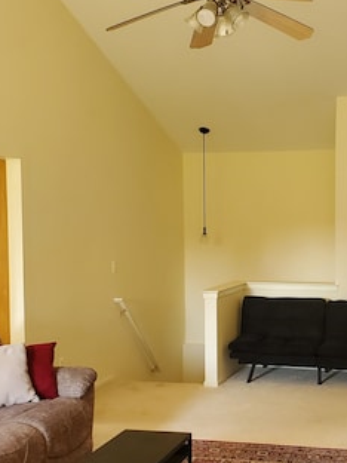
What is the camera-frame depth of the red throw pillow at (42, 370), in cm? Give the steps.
Edges: (40, 343), (43, 400)
Actual size across the view ~ 32.8 cm
Apparent size = sqrt((43 - 40)**2 + (400 - 343)**2) = 57 px
Focal length ~ 670 px
Depth = focal length * actual size / apparent size = 670 * 32.8 / 57 = 385.5 cm
